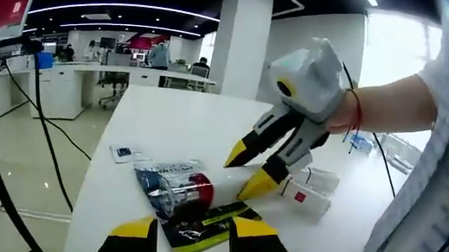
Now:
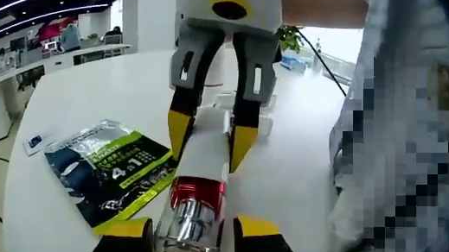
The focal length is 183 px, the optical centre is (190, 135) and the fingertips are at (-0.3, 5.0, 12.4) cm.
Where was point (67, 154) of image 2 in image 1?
[156, 178]
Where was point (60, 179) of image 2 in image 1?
[148, 197]
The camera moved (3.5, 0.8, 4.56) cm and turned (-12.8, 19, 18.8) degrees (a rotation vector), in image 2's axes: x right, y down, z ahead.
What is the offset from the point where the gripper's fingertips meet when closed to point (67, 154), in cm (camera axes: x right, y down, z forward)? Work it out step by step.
Same point in image 1: (156, 178)
Lens distortion: too large to triangulate
Depth by eye ≈ 18.1 cm
Right of the camera ≈ -14.6 cm
Down from the camera ≈ 2.3 cm
From the fingertips = (right, down, depth) - fingertips = (-14.6, 2.3, 18.1) - (-0.3, 5.0, 12.4) = (-14.3, -2.7, 5.7) cm
Would the fingertips close on that exact spot? no
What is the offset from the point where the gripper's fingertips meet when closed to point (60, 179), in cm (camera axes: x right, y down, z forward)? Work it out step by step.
Same point in image 1: (148, 197)
Lens distortion: too large to triangulate
Depth by eye ≈ 14.8 cm
Right of the camera ≈ -13.2 cm
Down from the camera ≈ 4.4 cm
From the fingertips = (right, down, depth) - fingertips = (-13.2, 4.4, 14.8) - (-0.3, 5.0, 12.4) = (-12.9, -0.6, 2.4) cm
Would the fingertips close on that exact spot? no
